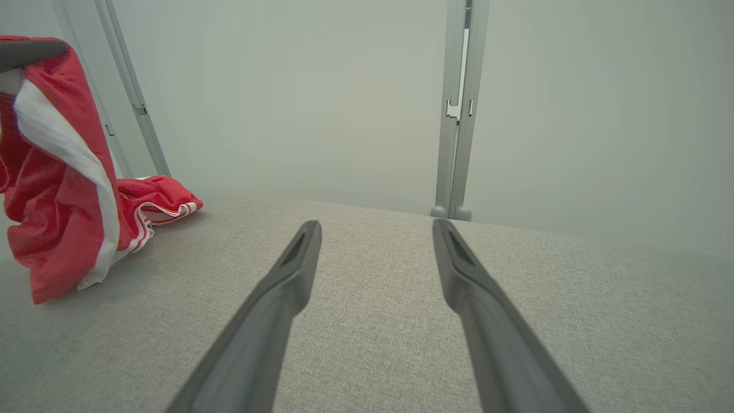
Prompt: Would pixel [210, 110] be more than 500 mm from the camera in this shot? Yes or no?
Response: Yes.

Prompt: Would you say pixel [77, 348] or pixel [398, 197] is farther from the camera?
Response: pixel [398, 197]

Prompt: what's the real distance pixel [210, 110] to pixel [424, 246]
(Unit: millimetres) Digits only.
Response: 705

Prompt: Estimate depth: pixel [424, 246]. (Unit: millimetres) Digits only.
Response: 337

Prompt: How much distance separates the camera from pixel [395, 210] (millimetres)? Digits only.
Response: 721

